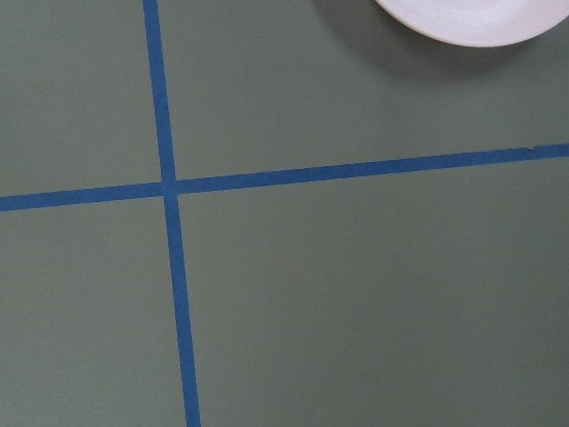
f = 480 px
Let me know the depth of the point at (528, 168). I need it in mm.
About 367 mm from the camera.
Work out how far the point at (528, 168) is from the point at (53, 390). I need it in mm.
About 384 mm, straight-line.
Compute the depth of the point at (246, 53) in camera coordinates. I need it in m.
Roughly 0.344 m from the viewpoint.
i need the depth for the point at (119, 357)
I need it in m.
Approximately 0.340 m.
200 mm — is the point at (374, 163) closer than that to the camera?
no
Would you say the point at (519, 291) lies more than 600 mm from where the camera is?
no
